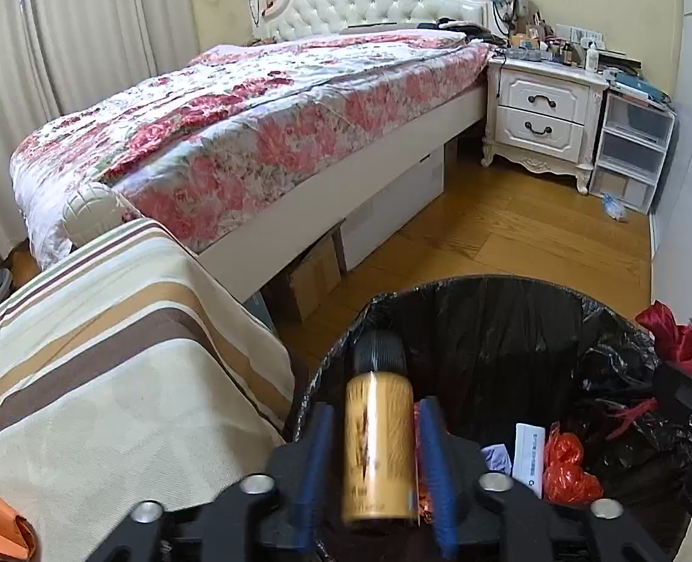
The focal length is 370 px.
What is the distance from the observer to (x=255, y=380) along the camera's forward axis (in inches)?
12.20

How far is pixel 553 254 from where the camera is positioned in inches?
45.06

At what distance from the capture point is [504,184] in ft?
5.005

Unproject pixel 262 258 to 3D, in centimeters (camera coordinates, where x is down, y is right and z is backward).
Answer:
(-5.1, -18.2, -79.9)

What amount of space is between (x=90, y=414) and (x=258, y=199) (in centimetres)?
61.9

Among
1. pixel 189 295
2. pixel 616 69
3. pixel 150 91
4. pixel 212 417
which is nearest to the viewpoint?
pixel 212 417

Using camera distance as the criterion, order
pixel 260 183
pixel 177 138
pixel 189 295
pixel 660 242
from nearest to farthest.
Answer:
pixel 189 295 < pixel 177 138 < pixel 260 183 < pixel 660 242

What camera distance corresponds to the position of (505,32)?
1.454 m

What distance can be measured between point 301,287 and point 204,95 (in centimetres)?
54.9

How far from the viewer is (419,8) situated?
163.0cm

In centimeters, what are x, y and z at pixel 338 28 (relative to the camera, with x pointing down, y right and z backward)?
(-161.6, -8.1, -197.4)

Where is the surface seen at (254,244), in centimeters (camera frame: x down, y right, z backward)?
(-7.7, -19.1, -76.3)

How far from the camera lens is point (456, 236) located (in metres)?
1.274

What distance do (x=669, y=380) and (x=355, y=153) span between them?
2.962 feet

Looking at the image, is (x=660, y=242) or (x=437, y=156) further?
(x=437, y=156)

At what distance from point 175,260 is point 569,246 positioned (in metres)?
1.303

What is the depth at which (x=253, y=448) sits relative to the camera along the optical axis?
6.66 inches

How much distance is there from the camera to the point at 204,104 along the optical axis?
661 millimetres

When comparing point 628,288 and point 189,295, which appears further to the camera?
point 628,288

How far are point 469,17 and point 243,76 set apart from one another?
1.374 metres

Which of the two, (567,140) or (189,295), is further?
(567,140)

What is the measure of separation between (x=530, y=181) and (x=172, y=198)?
153.3 cm

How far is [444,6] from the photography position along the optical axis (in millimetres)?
1550
